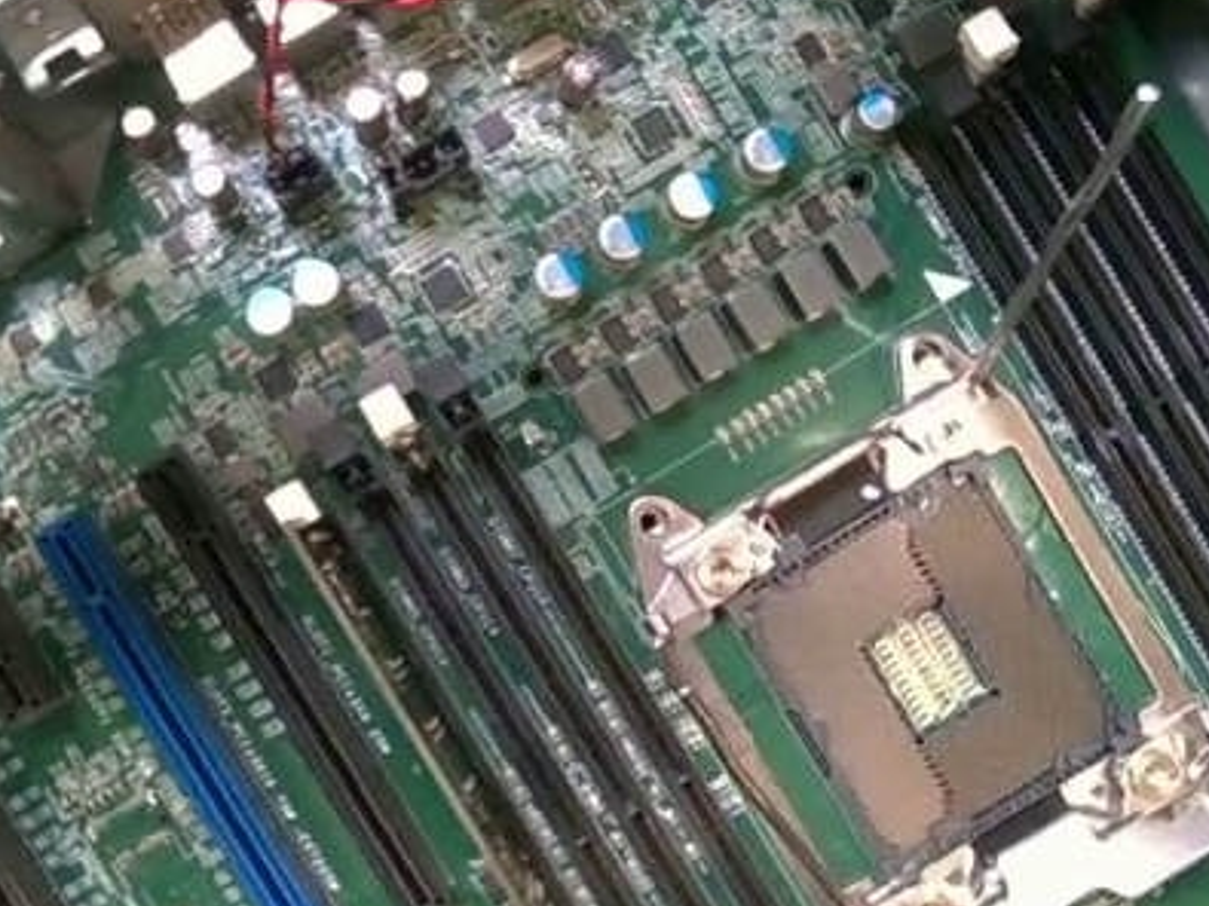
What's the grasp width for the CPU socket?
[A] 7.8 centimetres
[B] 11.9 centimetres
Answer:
A
